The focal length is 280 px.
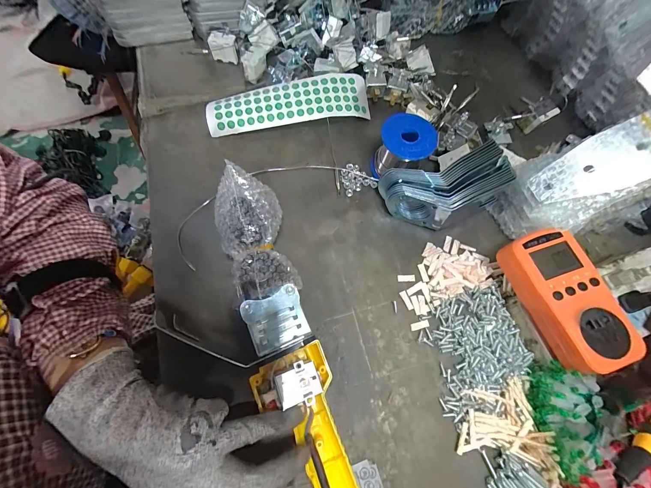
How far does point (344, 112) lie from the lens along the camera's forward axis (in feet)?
1.228

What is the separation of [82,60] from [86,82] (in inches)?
30.25

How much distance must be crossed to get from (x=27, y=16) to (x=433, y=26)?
2.311 meters

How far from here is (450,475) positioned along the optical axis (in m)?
0.259

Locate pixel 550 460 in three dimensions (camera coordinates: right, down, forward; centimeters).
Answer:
(19.8, 19.0, 24.9)

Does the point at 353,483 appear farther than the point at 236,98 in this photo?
No

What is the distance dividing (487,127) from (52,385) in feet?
1.675

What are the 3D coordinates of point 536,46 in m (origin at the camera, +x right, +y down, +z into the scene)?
(0.326, -0.305, 0.437)

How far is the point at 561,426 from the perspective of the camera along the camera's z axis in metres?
0.249

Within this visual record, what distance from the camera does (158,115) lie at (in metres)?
0.376

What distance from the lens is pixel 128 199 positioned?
119.9 cm

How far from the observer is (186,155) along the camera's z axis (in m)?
0.367

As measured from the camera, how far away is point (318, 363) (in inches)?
10.55

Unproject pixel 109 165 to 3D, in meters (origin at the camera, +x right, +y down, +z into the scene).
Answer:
(-0.978, -0.357, 1.280)

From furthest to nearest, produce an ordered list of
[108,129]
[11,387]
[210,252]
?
[108,129]
[210,252]
[11,387]

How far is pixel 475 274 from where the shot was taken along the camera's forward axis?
0.315m

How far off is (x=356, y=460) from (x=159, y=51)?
23.54 inches

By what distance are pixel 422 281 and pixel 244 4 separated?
44.0 centimetres

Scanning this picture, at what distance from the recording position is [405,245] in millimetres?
335

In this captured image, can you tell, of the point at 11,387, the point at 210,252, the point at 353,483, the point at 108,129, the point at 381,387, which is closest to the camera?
the point at 11,387

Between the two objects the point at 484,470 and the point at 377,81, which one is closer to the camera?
the point at 484,470

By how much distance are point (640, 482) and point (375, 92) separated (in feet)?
1.578
